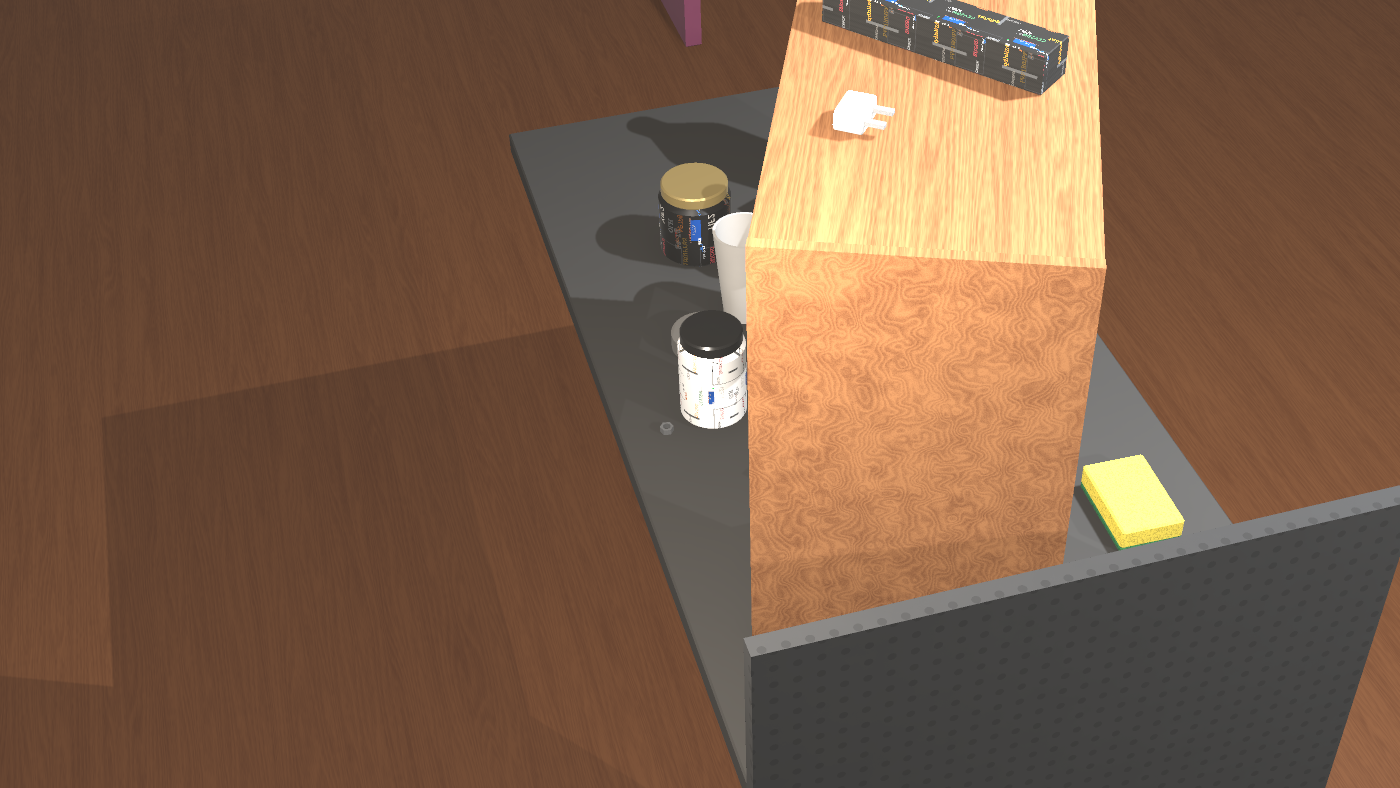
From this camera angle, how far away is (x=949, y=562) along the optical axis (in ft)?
5.27

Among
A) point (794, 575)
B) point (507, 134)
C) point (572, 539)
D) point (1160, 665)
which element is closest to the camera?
point (1160, 665)

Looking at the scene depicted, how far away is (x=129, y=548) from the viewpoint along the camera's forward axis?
3.07 meters

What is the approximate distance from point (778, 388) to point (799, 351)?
0.147 feet

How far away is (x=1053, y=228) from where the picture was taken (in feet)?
4.64

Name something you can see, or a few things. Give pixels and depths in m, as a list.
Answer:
- sponge (1131, 502): 1.791 m

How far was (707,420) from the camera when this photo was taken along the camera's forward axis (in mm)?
1918

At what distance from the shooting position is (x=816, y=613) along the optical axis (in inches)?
65.97

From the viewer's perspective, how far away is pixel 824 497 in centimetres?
157.6

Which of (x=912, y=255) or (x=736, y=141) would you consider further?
(x=736, y=141)

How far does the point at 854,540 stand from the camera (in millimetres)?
1606

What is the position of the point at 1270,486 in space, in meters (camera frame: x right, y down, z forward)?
(0.977, 0.158, 3.103)

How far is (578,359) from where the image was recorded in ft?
11.20

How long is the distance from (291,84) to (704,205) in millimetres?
2359

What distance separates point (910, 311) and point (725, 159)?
3.054 feet

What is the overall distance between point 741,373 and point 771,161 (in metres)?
0.43

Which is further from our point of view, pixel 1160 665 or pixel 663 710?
pixel 663 710

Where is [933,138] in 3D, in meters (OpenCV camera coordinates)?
(0.195, -0.214, 1.516)
